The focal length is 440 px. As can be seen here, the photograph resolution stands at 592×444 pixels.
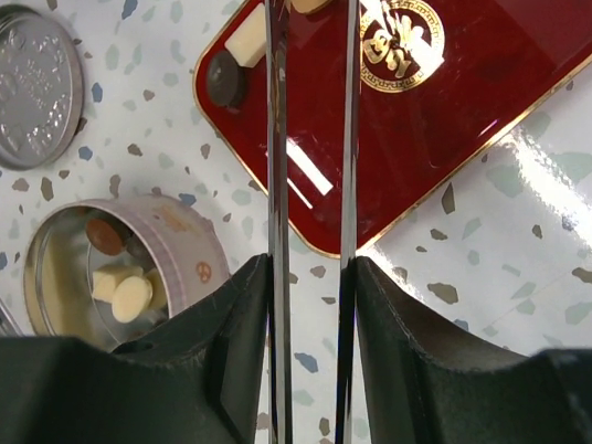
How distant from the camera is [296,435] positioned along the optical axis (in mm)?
318

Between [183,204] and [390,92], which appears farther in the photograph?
[183,204]

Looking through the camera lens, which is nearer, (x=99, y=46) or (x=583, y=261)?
(x=583, y=261)

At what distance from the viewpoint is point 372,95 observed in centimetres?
26.4

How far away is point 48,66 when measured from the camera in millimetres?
372

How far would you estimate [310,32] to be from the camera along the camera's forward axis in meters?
0.274

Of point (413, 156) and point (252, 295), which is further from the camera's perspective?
point (413, 156)

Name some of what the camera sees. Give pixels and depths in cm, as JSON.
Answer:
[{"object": "gold emblem", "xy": [401, 37], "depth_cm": 25.3}]

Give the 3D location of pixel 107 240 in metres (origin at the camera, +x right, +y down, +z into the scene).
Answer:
(-0.141, 0.014, 0.332)

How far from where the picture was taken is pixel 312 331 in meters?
0.303

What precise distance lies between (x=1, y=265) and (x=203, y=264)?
0.257m

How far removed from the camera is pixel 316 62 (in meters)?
0.276

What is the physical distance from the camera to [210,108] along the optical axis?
0.294 m

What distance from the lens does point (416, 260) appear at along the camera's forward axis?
0.267 m

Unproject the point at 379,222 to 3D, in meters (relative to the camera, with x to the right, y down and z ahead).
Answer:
(0.051, 0.000, 0.265)

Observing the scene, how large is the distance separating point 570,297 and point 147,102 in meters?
0.316

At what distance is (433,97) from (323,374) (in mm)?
197

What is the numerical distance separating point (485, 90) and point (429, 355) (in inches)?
8.46
